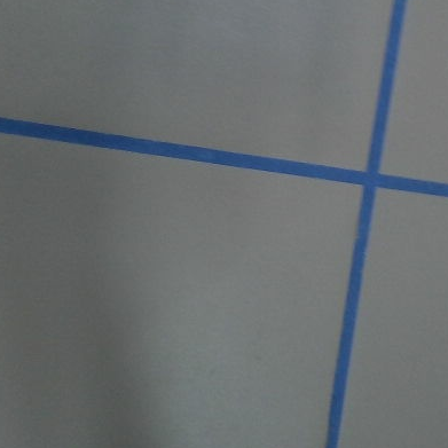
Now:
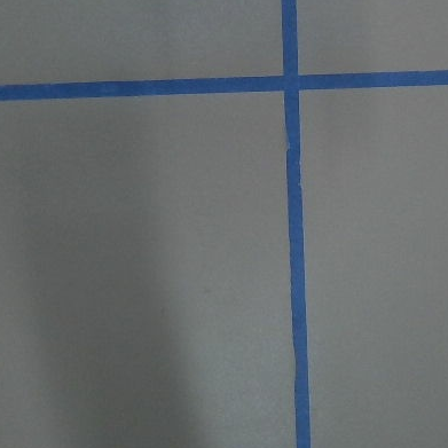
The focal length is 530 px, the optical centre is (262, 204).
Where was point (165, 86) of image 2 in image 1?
[258, 161]
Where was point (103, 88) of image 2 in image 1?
[201, 153]
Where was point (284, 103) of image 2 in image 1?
[362, 196]
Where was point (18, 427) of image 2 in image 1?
out of view
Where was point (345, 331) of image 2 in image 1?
[377, 413]
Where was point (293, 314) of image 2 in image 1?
[334, 390]
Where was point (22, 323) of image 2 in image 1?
[78, 361]
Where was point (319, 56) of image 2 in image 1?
[399, 160]
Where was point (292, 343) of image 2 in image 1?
[328, 417]
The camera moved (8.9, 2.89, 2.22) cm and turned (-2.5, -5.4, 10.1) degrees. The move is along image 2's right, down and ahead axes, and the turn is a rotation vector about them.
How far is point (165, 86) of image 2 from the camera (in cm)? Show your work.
Match in image 1: (258, 161)
Lens distortion: small
With the camera's turn undone = (258, 161) rotated by (2.5, 5.4, -10.1) degrees = (298, 135)
Disparity in x = 298 - 165 = 133 px
Pixels from centre = 298 - 262 = 36 px
Depth = (focal length * move right - pixels from centre * move ahead) / disparity = (530 * 8.9 - 36 * 2.22) / 133 = (4717 - 79.92) / 133 = 4637.08 / 133 = 34.9 cm
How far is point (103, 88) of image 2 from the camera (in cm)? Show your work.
Match in image 1: (201, 153)
Lens distortion: small
With the camera's turn undone = (201, 153) rotated by (2.5, 5.4, -10.1) degrees = (241, 137)
Disparity in x = 241 - 103 = 138 px
Pixels from centre = 241 - 262 = -21 px
Depth = (focal length * move right - pixels from centre * move ahead) / disparity = (530 * 8.9 - (-21) * 2.22) / 138 = (4717 - (-46.62)) / 138 = 4763.62 / 138 = 34.5 cm
